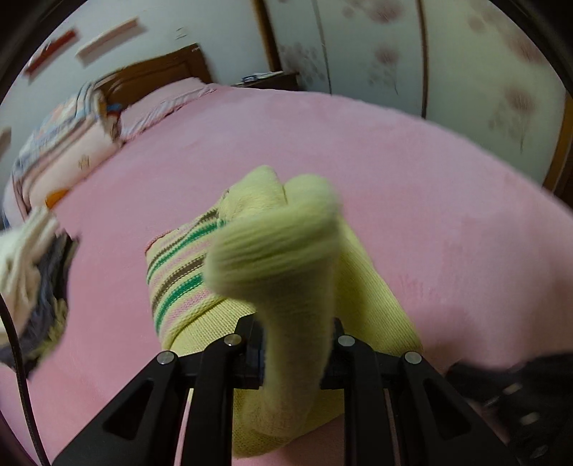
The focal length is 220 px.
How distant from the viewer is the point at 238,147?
1.266ft

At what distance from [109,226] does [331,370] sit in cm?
43.9

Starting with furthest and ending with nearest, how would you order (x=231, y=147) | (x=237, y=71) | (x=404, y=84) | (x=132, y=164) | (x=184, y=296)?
(x=237, y=71) > (x=404, y=84) > (x=132, y=164) > (x=231, y=147) > (x=184, y=296)

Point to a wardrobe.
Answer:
(448, 61)

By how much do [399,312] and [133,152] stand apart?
0.891 m

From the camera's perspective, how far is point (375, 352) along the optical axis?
7.4 centimetres

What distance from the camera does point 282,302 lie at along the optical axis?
2.42 inches

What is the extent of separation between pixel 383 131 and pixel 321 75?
119.9 centimetres

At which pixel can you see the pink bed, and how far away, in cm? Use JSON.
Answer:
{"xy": [394, 172], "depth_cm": 24.6}

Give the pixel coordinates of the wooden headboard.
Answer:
(158, 68)

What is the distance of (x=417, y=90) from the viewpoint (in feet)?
2.262

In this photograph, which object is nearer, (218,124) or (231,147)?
(231,147)

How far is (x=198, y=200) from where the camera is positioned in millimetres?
296

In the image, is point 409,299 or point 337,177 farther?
point 337,177

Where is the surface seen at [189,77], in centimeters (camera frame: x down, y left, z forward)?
(-109.2, 63.4, 105.1)

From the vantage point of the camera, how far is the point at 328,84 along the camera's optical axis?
3.720 ft

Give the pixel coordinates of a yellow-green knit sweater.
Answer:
(251, 229)

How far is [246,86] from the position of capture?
3.574ft

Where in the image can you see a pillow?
(68,143)

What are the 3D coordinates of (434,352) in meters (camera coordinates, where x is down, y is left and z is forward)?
(0.077, -0.104, 0.112)

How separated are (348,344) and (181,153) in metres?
0.520

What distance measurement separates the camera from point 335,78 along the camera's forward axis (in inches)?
41.44
